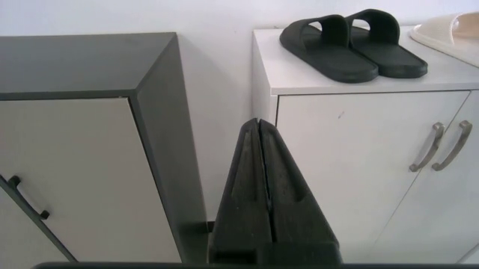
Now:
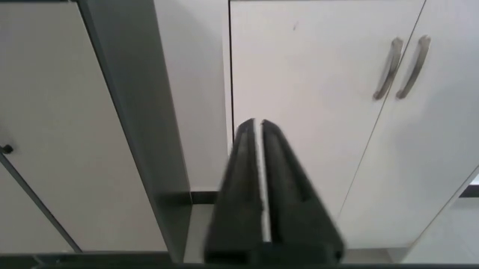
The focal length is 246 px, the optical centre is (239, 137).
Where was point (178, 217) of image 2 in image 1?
[194, 242]
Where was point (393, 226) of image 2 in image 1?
[429, 255]
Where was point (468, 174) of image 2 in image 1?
out of view
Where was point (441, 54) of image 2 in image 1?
out of view
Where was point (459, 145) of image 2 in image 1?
out of view
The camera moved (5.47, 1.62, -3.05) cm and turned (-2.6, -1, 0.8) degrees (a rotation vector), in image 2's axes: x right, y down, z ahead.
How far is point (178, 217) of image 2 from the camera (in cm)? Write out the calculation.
Match in image 1: (194, 242)
Lens distortion: small
Corrected for the turn = (194, 242) rotated by (2.6, 1, -0.8) degrees = (201, 229)
Disparity in x = 201 - 178 = 23 px
Pixels from centre = 201 - 239 = -38 px
Depth = (focal length * move right - pixels from centre * move ahead) / disparity = (246 * 5.47 - (-38) * (-3.05)) / 23 = (1345.62 - 115.9) / 23 = 1229.72 / 23 = 53.5 cm
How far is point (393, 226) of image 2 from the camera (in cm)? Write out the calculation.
Match in image 1: (429, 255)
Lens distortion: small
Corrected for the turn = (429, 255) rotated by (2.6, 1, -0.8) degrees = (434, 240)
Disparity in x = 434 - 393 = 41 px
Pixels from centre = 434 - 239 = 195 px
Depth = (focal length * move right - pixels from centre * move ahead) / disparity = (246 * 5.47 - 195 * (-3.05)) / 41 = (1345.62 - (-594.75)) / 41 = 1940.37 / 41 = 47.3 cm
